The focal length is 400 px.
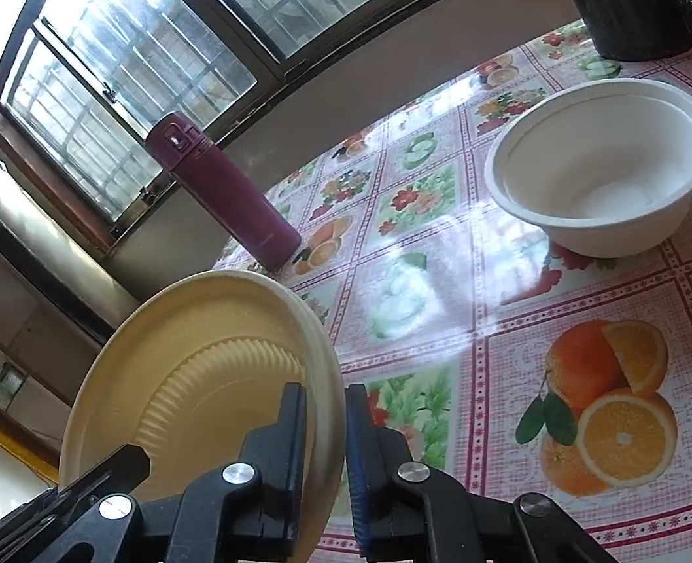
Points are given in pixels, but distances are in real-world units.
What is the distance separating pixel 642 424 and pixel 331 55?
1263 millimetres

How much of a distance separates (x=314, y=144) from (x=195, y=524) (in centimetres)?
137.2

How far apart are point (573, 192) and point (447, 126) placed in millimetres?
259

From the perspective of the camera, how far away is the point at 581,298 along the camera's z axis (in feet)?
0.635

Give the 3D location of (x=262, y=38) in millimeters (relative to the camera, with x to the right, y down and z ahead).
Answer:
(-284, -873, 1232)

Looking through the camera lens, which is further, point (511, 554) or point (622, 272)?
point (622, 272)

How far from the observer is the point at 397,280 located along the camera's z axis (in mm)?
314

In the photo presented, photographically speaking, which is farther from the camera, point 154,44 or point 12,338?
point 12,338

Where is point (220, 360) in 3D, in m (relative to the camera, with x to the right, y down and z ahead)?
(-0.059, 0.037, 0.181)

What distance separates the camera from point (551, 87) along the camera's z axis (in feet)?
1.213

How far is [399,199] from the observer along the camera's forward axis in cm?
41.2

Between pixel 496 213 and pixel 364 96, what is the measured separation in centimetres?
103.6

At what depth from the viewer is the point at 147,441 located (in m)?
0.173

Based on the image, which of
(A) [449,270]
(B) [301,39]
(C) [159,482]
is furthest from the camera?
(B) [301,39]

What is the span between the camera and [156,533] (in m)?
0.062

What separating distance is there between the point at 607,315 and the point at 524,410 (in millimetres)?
66

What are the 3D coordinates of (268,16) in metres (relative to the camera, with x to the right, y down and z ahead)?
(-0.269, -0.982, 1.234)

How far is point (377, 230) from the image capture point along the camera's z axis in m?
0.390

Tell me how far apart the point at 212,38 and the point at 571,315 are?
1.564m

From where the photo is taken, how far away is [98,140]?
1.646 meters

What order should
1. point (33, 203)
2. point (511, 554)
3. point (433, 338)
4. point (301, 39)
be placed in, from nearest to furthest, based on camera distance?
point (511, 554)
point (433, 338)
point (301, 39)
point (33, 203)

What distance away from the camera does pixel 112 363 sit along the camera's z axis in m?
0.173

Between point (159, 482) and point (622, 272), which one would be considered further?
point (622, 272)
